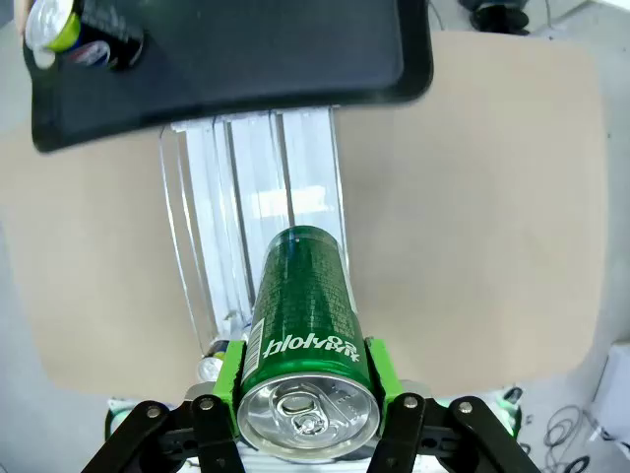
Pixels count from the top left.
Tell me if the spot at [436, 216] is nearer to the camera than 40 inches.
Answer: yes
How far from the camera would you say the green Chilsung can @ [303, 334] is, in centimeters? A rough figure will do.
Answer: 12 centimeters.
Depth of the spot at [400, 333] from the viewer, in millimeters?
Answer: Roughly 548 millimeters from the viewpoint.
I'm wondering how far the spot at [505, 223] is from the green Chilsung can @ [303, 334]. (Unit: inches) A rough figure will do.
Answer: About 19 inches, straight-line.
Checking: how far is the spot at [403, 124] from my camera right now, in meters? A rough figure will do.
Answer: Depth: 0.48 meters.
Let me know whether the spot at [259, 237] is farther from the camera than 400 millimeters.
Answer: yes
